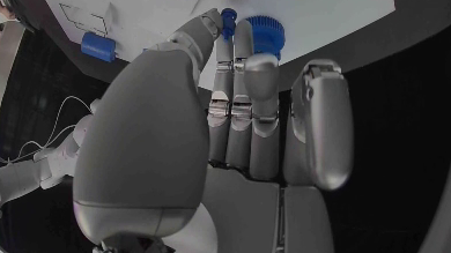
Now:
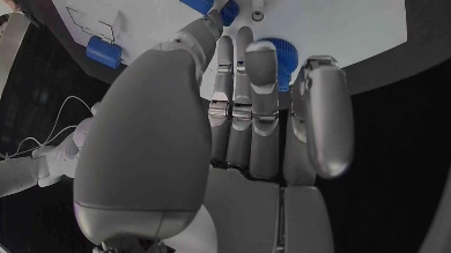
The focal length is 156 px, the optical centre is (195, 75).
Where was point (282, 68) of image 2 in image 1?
[270, 46]
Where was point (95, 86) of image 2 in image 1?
[93, 86]
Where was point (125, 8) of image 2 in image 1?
[115, 0]
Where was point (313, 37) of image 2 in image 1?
[298, 12]
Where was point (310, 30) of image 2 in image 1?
[294, 5]
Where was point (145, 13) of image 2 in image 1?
[134, 2]
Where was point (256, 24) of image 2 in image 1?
[237, 2]
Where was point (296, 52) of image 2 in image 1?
[283, 29]
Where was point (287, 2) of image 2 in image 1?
out of view
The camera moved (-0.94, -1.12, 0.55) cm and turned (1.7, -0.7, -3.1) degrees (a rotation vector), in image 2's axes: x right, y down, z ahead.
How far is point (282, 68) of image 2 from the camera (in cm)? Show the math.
Same point in image 1: (270, 46)
Lens distortion: too large to triangulate
Estimated depth ≈ 15.0 cm
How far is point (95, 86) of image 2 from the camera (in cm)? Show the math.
Same point in image 1: (93, 86)
Lens distortion: too large to triangulate
Estimated depth ≈ 124.6 cm
